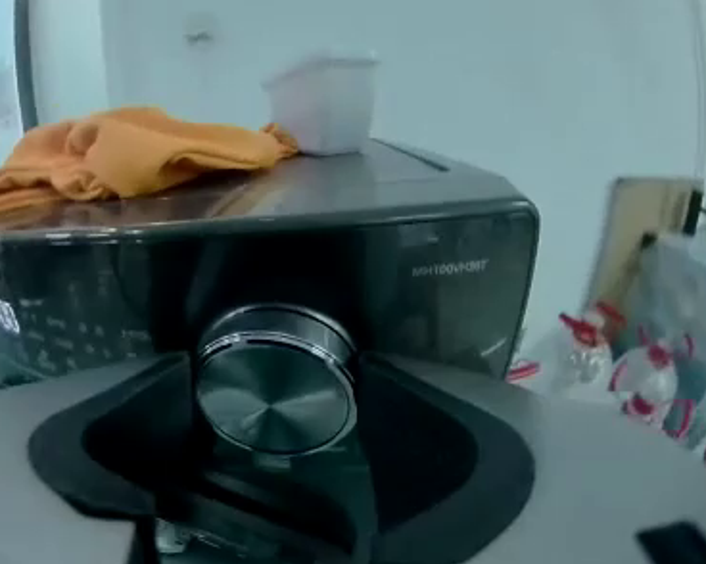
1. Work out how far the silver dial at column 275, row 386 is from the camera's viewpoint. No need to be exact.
About 0.10 m from the camera.
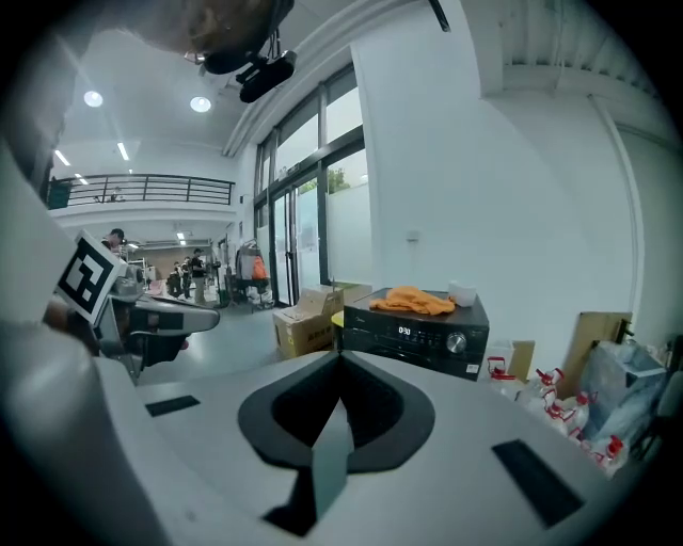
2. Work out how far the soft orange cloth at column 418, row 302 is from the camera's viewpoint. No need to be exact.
About 0.59 m from the camera.
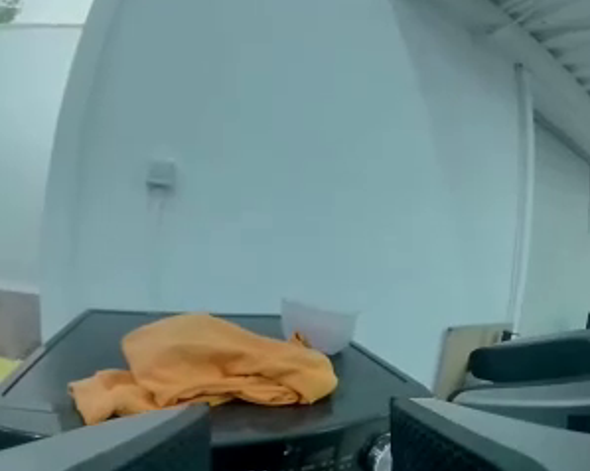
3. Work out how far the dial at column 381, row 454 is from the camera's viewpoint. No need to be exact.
About 0.31 m from the camera.
